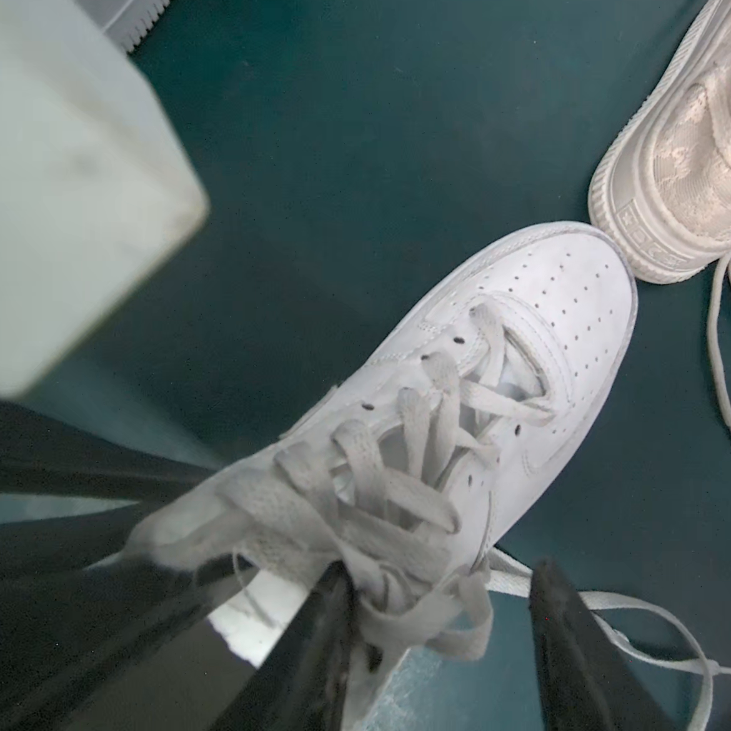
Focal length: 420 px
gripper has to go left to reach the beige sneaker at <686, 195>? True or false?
False.
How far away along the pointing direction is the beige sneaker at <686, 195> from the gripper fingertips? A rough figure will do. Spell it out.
One hundred forty millimetres.
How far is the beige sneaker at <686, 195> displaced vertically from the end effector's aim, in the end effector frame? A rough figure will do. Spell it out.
Up by sixty-two millimetres.
